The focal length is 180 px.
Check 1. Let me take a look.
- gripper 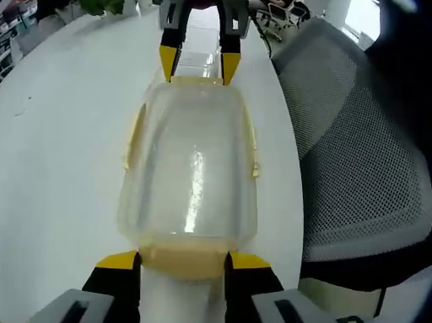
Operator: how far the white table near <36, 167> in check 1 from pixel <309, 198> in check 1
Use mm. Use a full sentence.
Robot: A straight line from the white table near <36, 167> in check 1 to pixel <309, 198> in check 1 would be 414 mm long.
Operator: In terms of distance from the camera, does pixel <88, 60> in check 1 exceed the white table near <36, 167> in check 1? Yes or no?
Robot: yes
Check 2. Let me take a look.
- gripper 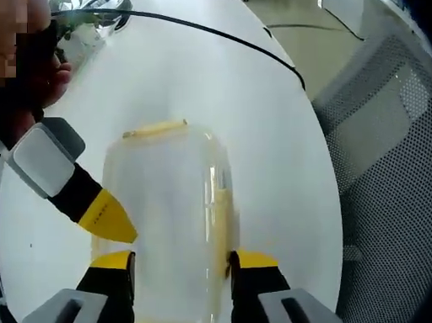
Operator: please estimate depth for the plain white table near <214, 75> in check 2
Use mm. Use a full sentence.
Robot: The range from the camera to the plain white table near <214, 75> in check 2 is 249 mm.
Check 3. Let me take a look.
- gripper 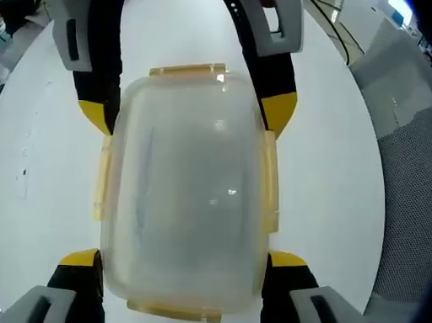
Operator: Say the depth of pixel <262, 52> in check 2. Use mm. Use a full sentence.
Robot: Looking through the camera, pixel <262, 52> in check 2 is about 250 mm away.
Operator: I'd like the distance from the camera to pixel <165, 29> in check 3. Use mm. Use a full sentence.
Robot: Pixel <165, 29> in check 3 lies at roughly 249 mm from the camera.
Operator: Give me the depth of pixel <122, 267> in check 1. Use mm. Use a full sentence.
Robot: The picture puts pixel <122, 267> in check 1 at a depth of 75 mm.
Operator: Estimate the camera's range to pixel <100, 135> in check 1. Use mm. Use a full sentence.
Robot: The z-distance from the camera to pixel <100, 135> in check 1 is 215 mm.
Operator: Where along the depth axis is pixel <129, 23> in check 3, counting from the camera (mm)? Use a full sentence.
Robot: Pixel <129, 23> in check 3 appears at a camera distance of 271 mm.
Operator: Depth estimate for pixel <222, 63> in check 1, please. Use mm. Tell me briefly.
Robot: The camera depth at pixel <222, 63> in check 1 is 189 mm.
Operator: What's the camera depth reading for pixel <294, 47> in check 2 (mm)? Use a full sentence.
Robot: From the look of it, pixel <294, 47> in check 2 is 1270 mm from the camera.
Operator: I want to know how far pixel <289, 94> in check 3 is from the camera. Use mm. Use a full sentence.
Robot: The distance between the lens and pixel <289, 94> in check 3 is 84 mm.
